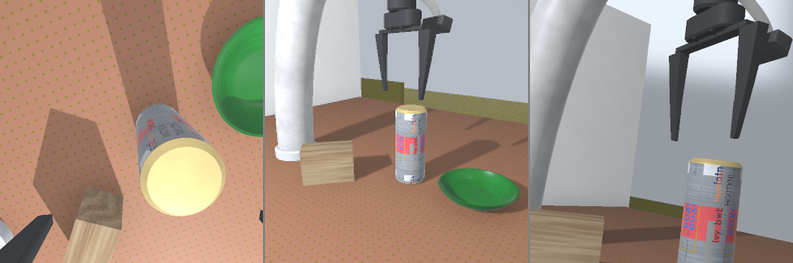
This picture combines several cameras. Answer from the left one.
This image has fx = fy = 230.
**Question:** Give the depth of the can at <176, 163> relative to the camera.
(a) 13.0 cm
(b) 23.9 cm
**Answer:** (a) 13.0 cm

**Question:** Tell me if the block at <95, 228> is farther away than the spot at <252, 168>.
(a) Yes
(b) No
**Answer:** (b) No

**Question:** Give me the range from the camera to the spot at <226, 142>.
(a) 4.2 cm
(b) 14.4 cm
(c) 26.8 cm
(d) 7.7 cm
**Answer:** (c) 26.8 cm

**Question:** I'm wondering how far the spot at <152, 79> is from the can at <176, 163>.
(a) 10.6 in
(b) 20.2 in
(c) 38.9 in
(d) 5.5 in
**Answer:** (d) 5.5 in

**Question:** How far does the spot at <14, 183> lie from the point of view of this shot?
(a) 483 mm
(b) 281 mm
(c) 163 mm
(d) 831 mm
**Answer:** (b) 281 mm

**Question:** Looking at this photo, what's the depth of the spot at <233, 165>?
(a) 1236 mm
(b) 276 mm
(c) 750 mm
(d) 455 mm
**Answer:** (b) 276 mm

